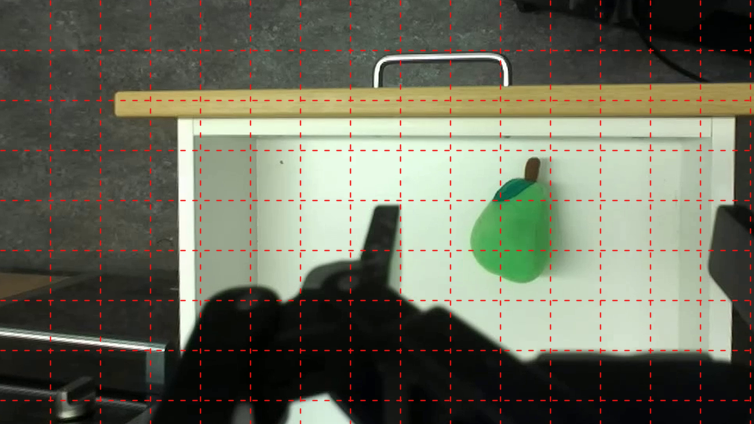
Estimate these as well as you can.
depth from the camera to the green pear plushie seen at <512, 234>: 15.6 inches
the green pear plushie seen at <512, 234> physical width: 2.1 inches
